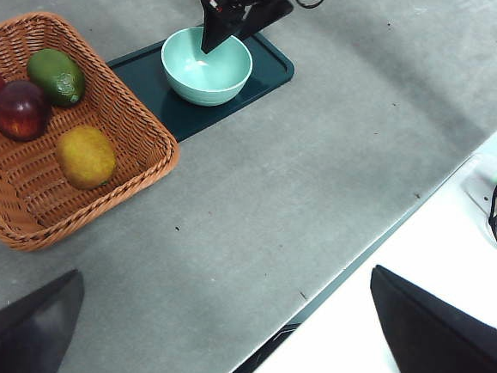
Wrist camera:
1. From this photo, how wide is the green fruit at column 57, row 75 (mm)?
about 48 millimetres
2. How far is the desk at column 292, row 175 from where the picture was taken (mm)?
about 507 millimetres
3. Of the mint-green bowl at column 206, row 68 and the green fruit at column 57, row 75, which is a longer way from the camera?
the mint-green bowl
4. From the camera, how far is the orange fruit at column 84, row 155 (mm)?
about 411 millimetres
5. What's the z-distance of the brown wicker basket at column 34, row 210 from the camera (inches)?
about 16.7 inches
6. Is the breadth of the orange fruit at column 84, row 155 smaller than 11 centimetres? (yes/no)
yes
